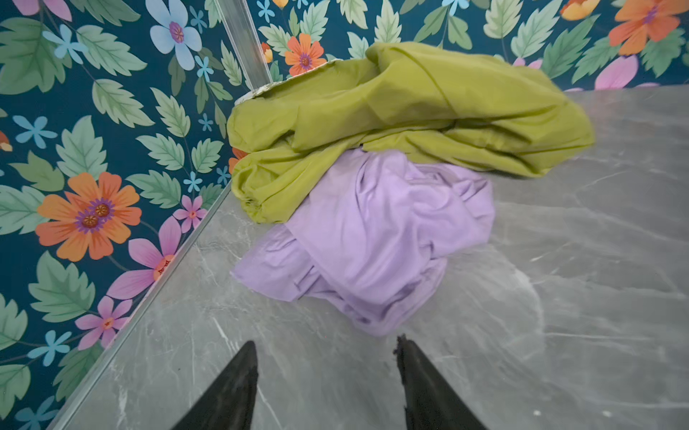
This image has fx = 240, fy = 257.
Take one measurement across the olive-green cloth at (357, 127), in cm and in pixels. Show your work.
True span ~ 37.3 cm
Edges: (238, 149), (561, 91)
Apparent span = sqrt((561 - 238)**2 + (149 - 91)**2) = 328 px
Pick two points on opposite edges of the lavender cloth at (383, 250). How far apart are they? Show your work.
True span ~ 15.7 cm
Edges: (316, 185), (430, 295)
Apparent span = sqrt((430 - 316)**2 + (295 - 185)**2) = 158 px
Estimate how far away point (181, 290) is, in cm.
28.2
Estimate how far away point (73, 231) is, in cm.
27.5
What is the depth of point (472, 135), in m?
0.240
